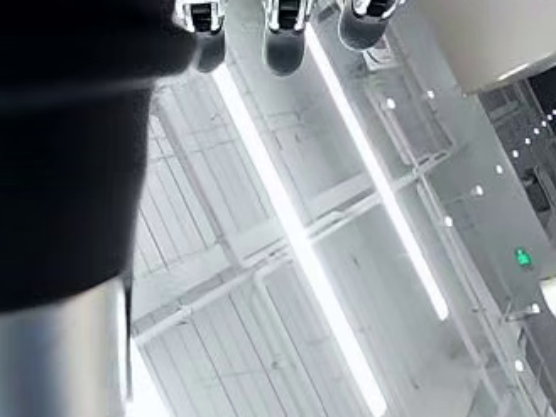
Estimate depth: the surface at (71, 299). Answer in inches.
about 2.5 inches

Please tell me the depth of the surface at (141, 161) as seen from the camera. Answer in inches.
about 2.7 inches

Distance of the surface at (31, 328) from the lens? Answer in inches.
about 2.4 inches

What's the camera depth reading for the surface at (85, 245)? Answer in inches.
about 2.4 inches

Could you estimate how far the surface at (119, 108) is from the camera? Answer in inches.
about 2.3 inches

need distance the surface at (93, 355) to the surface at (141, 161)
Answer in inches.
about 1.1 inches

